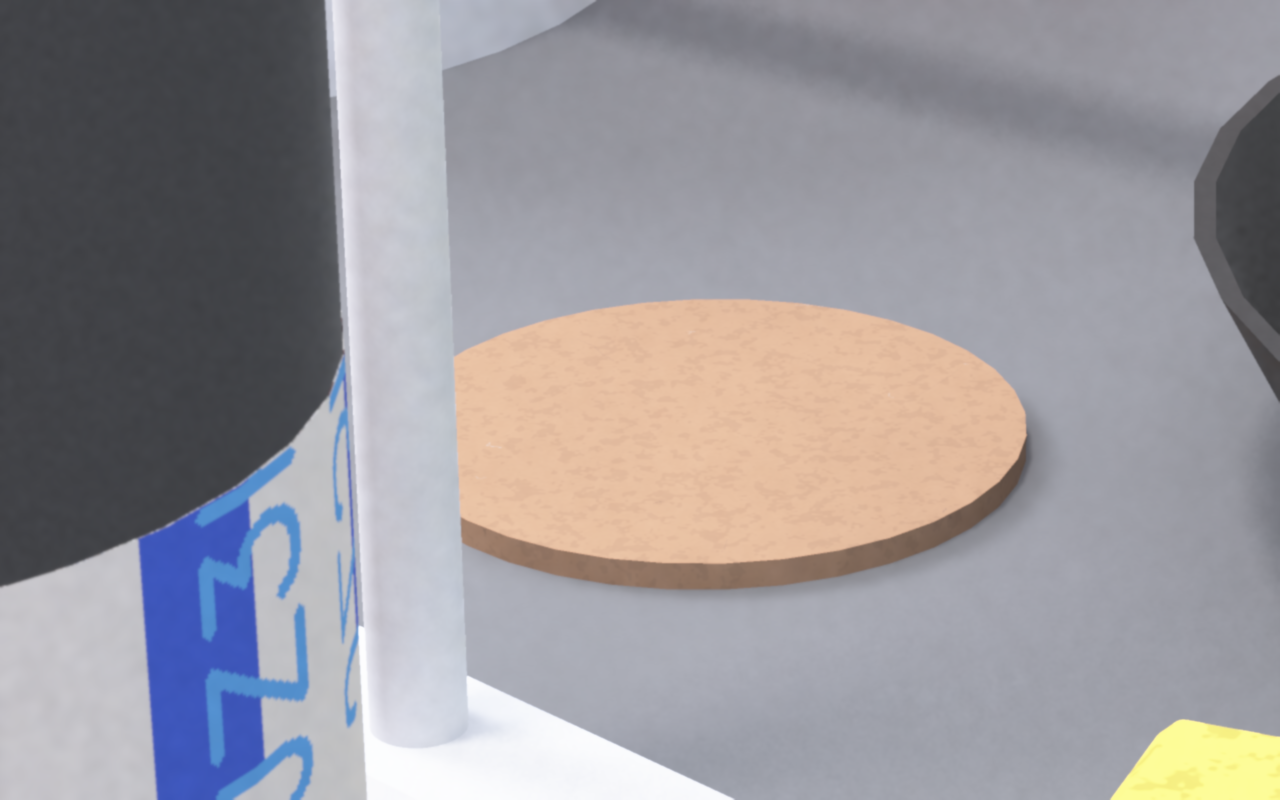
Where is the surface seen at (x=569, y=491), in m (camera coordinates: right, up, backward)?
(-0.010, -0.013, -0.676)

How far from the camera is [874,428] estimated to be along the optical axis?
2.274 ft

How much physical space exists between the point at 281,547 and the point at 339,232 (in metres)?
0.446

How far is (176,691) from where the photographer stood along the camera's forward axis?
0.325 m

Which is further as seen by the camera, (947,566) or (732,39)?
(732,39)

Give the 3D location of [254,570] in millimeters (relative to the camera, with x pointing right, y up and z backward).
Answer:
(-26, -12, -329)

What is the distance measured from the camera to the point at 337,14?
0.555 metres

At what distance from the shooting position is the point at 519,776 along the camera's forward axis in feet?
1.916

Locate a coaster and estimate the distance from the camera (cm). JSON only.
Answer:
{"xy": [727, 443], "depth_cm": 68.9}

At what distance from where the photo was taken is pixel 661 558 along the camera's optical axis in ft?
2.152

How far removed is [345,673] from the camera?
34.8 centimetres

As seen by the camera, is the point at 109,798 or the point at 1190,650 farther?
the point at 1190,650

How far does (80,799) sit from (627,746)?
0.297 m

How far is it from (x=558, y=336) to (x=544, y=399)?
0.023m

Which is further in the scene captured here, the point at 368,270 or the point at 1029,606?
the point at 1029,606

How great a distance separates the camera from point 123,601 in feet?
1.046

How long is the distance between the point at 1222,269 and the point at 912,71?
20.6 cm

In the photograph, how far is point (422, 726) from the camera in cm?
59.0
